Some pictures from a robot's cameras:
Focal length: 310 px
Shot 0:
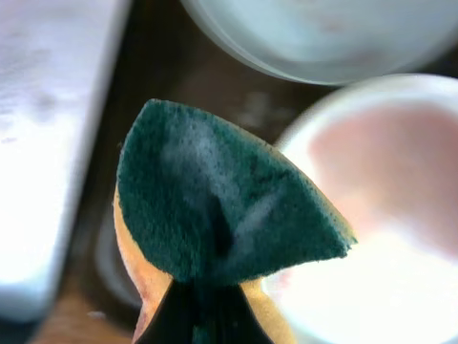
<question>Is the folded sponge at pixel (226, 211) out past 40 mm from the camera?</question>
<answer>Yes.</answer>
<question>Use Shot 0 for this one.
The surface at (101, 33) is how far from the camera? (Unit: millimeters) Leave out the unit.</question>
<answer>180</answer>
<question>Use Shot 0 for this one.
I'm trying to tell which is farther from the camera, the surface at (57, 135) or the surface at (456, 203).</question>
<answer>surface at (456, 203)</answer>
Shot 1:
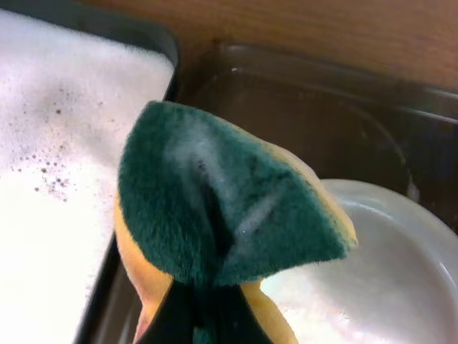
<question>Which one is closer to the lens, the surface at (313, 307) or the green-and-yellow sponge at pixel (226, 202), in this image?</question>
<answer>green-and-yellow sponge at pixel (226, 202)</answer>
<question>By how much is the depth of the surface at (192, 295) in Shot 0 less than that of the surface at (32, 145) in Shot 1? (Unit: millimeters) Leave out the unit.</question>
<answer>134</answer>
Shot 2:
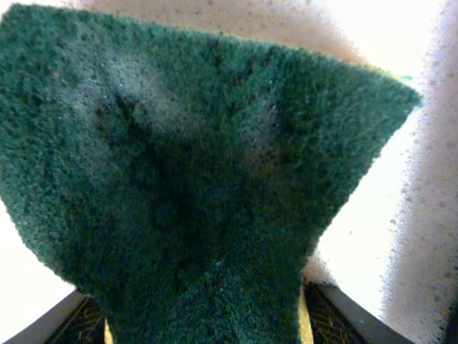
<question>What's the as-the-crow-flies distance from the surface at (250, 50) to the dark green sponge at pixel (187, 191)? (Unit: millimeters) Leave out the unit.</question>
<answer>38</answer>
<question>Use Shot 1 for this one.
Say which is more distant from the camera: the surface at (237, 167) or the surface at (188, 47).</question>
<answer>surface at (188, 47)</answer>
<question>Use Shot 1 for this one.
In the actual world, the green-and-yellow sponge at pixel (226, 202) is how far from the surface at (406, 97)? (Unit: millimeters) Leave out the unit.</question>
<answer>219</answer>
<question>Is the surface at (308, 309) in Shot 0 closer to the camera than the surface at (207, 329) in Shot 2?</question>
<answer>No.</answer>
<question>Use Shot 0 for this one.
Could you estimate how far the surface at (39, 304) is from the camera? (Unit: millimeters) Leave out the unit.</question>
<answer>172</answer>
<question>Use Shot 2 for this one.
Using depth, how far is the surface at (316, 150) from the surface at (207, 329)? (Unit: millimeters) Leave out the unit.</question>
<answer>60</answer>
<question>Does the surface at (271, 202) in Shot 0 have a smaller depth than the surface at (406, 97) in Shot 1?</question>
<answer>Yes.</answer>
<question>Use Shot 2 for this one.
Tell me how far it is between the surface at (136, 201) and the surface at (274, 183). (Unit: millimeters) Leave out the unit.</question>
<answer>36</answer>
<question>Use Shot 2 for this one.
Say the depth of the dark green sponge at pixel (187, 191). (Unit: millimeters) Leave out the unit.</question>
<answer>82</answer>
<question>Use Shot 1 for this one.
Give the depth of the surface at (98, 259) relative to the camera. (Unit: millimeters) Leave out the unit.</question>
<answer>191</answer>
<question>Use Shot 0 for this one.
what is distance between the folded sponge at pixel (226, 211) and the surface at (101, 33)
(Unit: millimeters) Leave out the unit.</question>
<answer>157</answer>
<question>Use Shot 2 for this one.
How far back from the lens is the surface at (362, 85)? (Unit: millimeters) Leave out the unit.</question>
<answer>72</answer>
